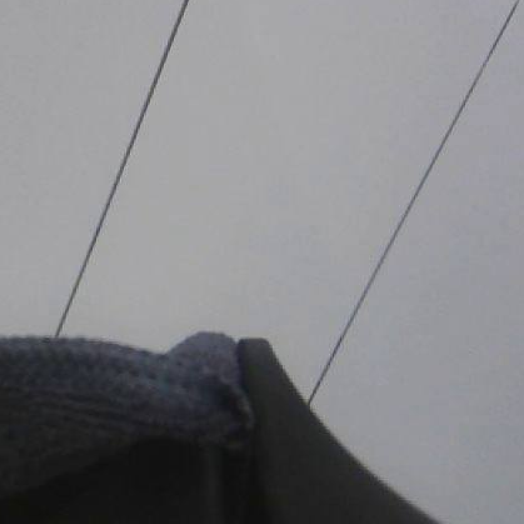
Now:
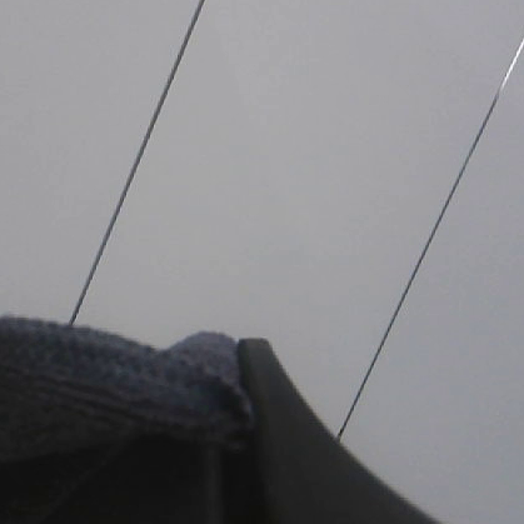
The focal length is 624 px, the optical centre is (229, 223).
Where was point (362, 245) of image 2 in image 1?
[359, 187]
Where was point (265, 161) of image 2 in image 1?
[271, 105]
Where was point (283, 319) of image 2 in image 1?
[283, 252]
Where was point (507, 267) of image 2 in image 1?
[493, 209]
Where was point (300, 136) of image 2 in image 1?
[305, 82]
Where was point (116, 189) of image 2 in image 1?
[130, 128]
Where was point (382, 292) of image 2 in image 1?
[375, 229]
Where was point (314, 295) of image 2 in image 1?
[313, 231]
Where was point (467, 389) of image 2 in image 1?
[448, 318]
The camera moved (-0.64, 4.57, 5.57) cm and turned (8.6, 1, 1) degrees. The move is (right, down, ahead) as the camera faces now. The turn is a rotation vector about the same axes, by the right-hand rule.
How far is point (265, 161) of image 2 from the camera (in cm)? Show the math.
In image 1: (271, 105)
Lens distortion: small
With the camera's turn undone = (271, 105) rotated by (-8.6, -1, -1) degrees = (258, 199)
Shift in y = 199 − 161 = 38 px
Pixels from centre = 199 − 223 = -24 px
Depth = (focal length × move down − pixels from centre × move ahead) / shift = (624 × 4.57 − (-24) × 5.57) / 38 = (2851.68 − (-133.68)) / 38 = 2985.36 / 38 = 78.6 cm
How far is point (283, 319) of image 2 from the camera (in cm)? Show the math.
In image 1: (283, 252)
Lens distortion: small
With the camera's turn undone = (283, 252) rotated by (-8.6, -1, -1) degrees = (274, 346)
Shift in y = 346 − 319 = 27 px
Pixels from centre = 346 − 223 = 123 px
Depth = (focal length × move down − pixels from centre × move ahead) / shift = (624 × 4.57 − 123 × 5.57) / 27 = (2851.68 − 685.11) / 27 = 2166.57 / 27 = 80.2 cm
